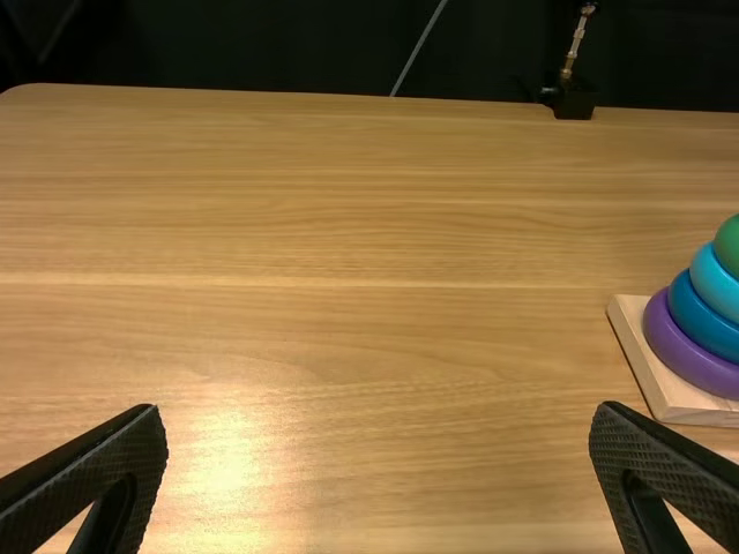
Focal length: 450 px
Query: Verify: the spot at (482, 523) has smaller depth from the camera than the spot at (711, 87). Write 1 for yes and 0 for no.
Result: 1
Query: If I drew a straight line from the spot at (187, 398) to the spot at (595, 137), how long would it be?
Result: The direct distance between the spot at (187, 398) and the spot at (595, 137) works out to 0.506 metres.
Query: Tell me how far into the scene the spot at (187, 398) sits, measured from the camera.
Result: From where the picture was taken, the spot at (187, 398) is about 0.240 metres away.
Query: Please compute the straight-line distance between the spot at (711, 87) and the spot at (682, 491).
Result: The distance separating the spot at (711, 87) and the spot at (682, 491) is roughly 0.842 metres.
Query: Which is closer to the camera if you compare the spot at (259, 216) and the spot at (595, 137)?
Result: Between the spot at (259, 216) and the spot at (595, 137), the lens is nearest to the spot at (259, 216).
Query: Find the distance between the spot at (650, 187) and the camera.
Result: The image puts the spot at (650, 187) at a depth of 0.440 metres.
